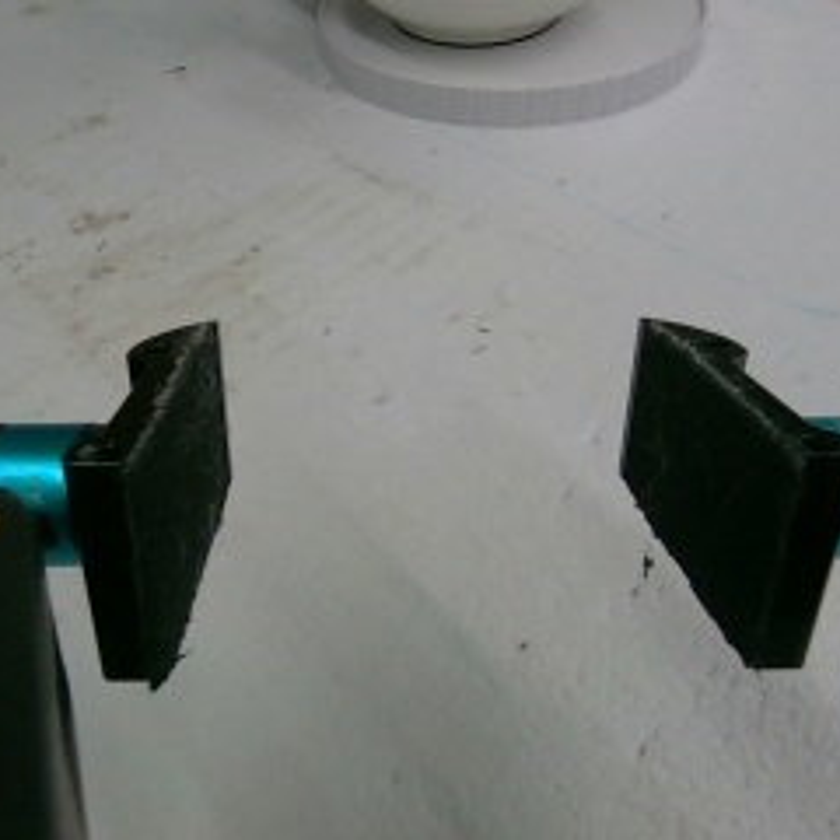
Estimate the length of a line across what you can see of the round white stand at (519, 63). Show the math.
Actual span ~ 14.5 cm
Opposite edges: (330, 63), (691, 63)
Span in the image = 691 - 330 = 361 px
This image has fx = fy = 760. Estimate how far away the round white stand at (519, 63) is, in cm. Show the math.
Distance = focal length * actual span / span in the image = 760 * 14.5 / 361 = 30.5 cm
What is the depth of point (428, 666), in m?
0.15
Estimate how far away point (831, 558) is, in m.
0.08
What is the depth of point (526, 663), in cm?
15.3
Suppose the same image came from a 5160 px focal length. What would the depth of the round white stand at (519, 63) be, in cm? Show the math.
Distance = focal length * actual span / span in the image = 5160 * 14.5 / 361 = 207.3 cm
